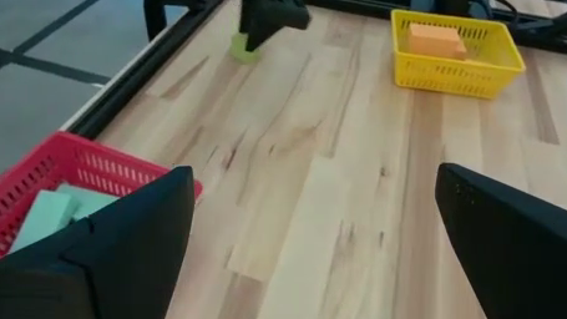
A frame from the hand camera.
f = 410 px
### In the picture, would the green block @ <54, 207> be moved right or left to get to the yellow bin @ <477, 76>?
right

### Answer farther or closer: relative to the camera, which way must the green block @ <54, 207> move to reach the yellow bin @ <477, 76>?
farther

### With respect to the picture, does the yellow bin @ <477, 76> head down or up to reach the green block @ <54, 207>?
down

